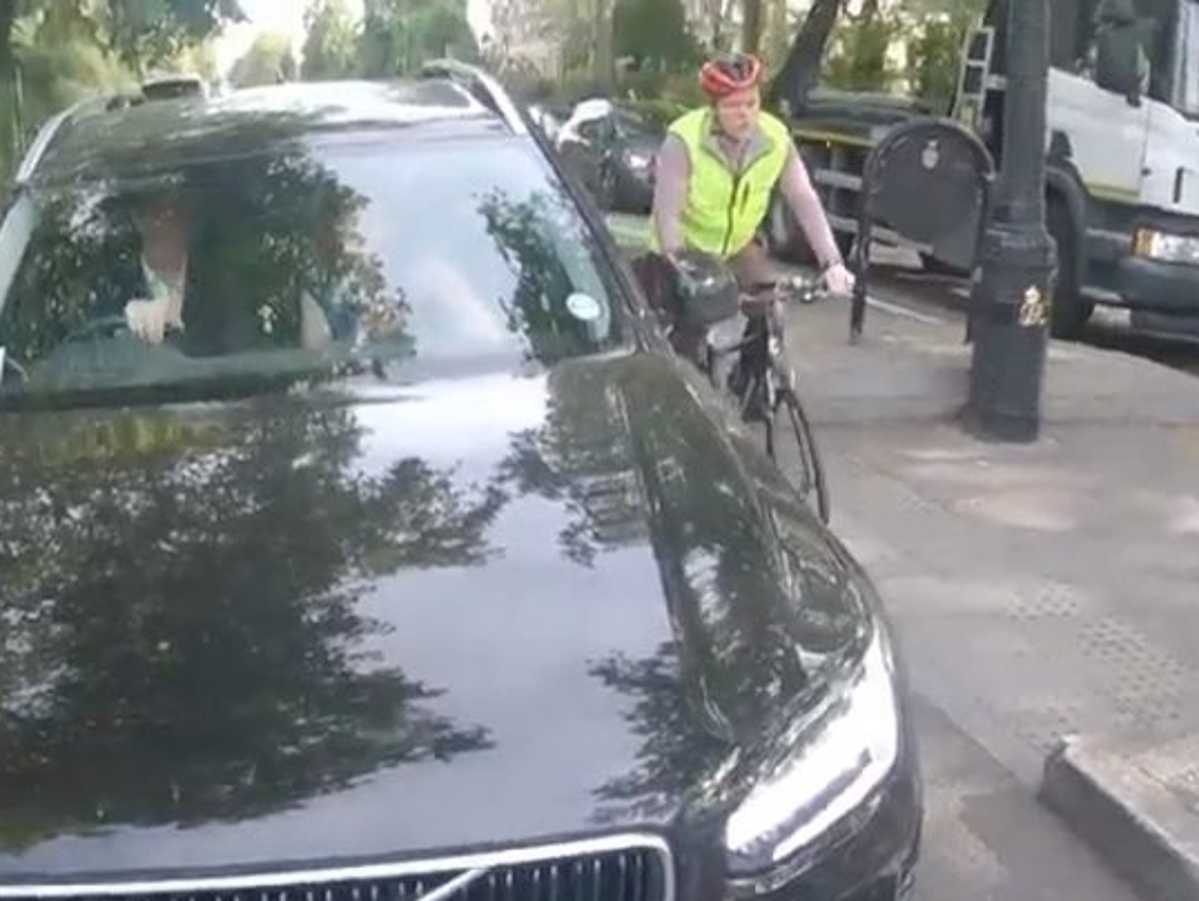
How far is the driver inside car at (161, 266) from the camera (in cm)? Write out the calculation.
Endpoints: (167, 190), (153, 343)
True size ≈ 35.6 cm
Apparent size = √((167 − 153)² + (343 − 190)²) = 154 px
Focal length ≈ 1980 px
Depth = focal length × true size / apparent size = 1980 × 35.6 / 154 = 457.7 cm
